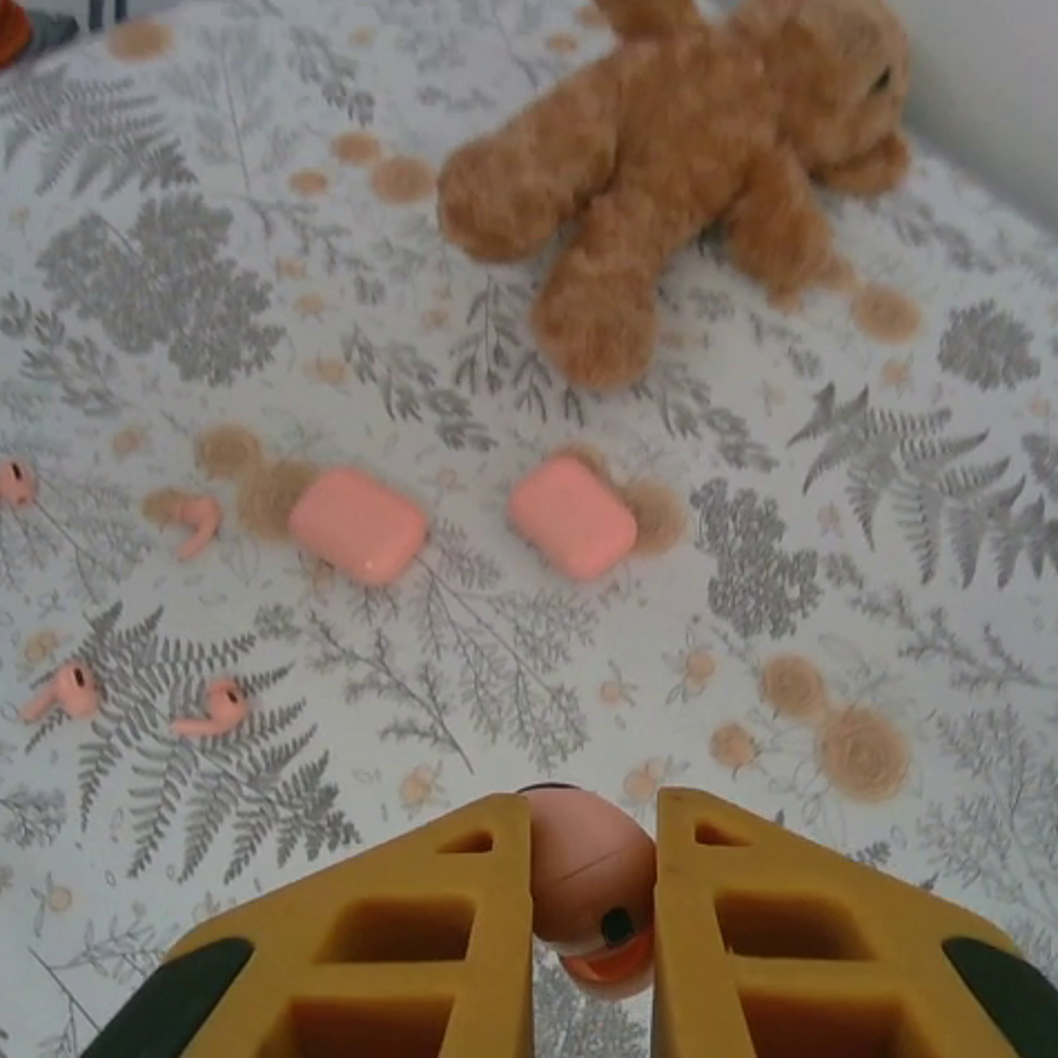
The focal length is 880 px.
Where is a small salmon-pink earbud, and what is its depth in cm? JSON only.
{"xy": [201, 513], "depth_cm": 40.7}
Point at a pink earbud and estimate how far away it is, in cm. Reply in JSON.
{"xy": [226, 702], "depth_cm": 36.7}
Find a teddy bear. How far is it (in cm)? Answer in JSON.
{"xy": [702, 123], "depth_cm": 45.5}
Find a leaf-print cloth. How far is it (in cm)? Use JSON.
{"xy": [965, 622], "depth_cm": 41.4}
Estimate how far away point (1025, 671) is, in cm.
40.4
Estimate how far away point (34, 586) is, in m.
0.398
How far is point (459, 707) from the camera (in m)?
0.383
